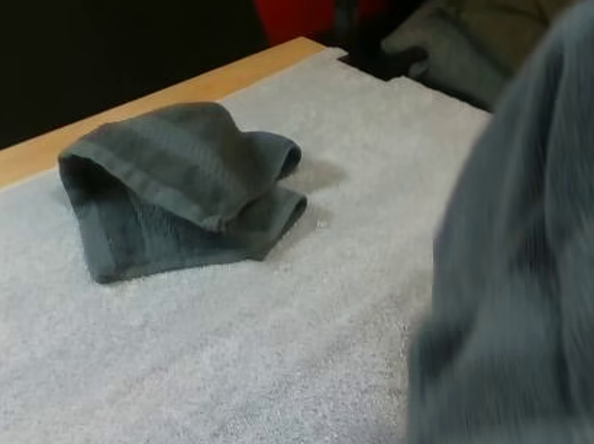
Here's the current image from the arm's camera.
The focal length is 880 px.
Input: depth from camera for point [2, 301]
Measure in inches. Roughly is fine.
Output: 23 in.
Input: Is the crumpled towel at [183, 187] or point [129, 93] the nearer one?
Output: The crumpled towel at [183, 187].
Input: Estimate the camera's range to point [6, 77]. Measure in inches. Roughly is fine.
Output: 47 in.
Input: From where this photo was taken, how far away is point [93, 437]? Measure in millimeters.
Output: 482 mm.
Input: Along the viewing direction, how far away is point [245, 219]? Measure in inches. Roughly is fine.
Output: 25 in.
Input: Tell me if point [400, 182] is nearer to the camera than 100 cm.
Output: Yes.
